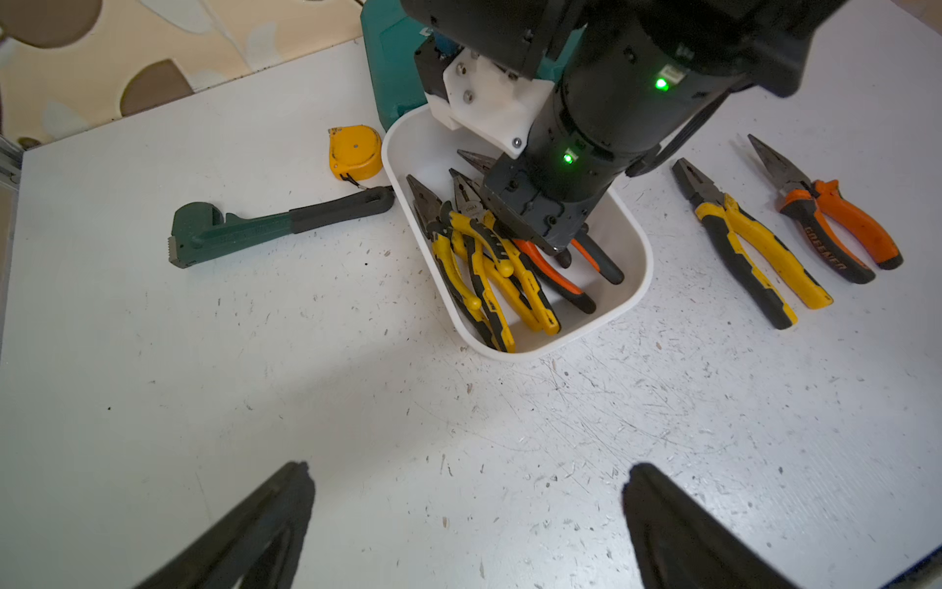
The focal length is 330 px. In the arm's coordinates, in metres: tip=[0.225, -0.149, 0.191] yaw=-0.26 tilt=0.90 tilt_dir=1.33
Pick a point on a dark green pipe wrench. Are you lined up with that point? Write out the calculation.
Dark green pipe wrench: pixel (204, 238)
Spot straight below the gripper: (476, 461)
Gap right in the image: about -0.270 m
Gap up in the image: about 0.190 m
Image right, in the arm's axes = (cos(yaw), sin(yaw)) = (cos(-0.26), sin(-0.26)) = (0.966, -0.257)
Image up, in the arm's axes = (-sin(yaw), cos(yaw)) = (0.257, 0.966)
Move = gap right * image right + gap up * image up = -0.270 * (0.966, -0.257) + 0.190 * (0.257, 0.966) = (-0.212, 0.253) m
Goal = tip + move = (0.225, -0.149) + (-0.212, 0.253) = (0.013, 0.104) m
Length of the move = sqrt((-0.212)^2 + 0.253^2) = 0.330 m
Lined up (within 0.02 m)? 0.330 >= 0.02, so no
